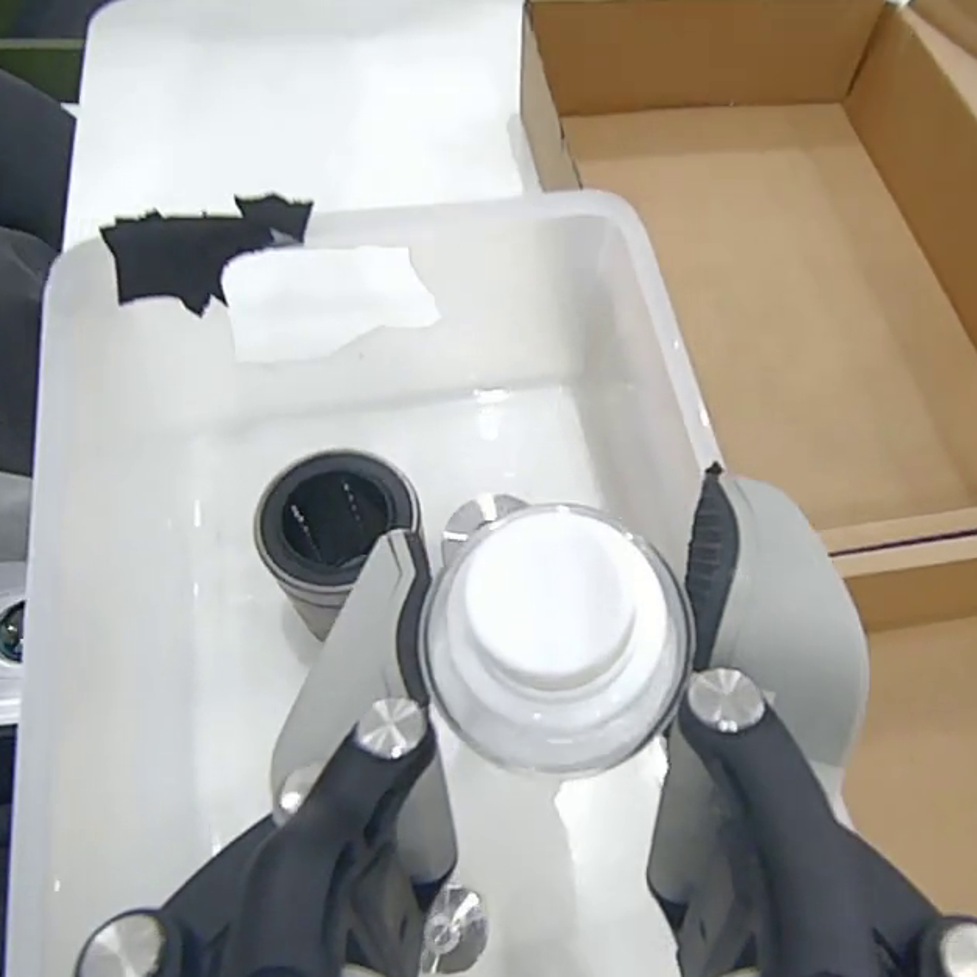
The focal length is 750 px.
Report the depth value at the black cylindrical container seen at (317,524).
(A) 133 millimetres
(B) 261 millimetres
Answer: (B) 261 millimetres
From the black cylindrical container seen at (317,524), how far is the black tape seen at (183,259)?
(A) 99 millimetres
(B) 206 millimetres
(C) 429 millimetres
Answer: (A) 99 millimetres
